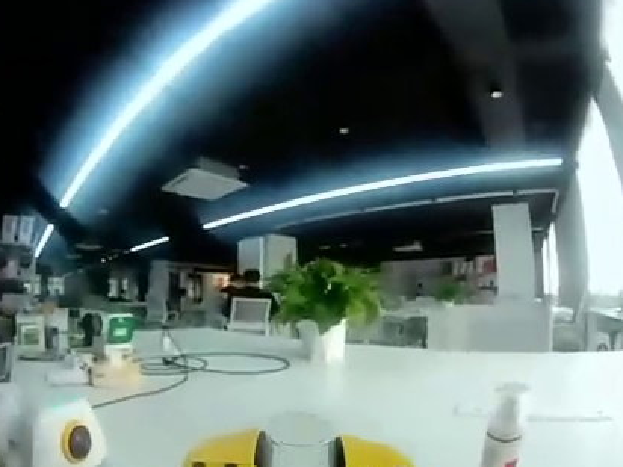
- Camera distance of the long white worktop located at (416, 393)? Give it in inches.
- About 22.1 in
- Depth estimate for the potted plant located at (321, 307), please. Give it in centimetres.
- About 87.3 cm
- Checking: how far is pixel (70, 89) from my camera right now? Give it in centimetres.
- About 208.5 cm
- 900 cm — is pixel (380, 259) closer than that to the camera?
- Yes
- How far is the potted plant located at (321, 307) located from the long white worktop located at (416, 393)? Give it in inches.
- About 15.0 in
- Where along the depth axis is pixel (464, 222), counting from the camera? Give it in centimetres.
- About 469.0 cm
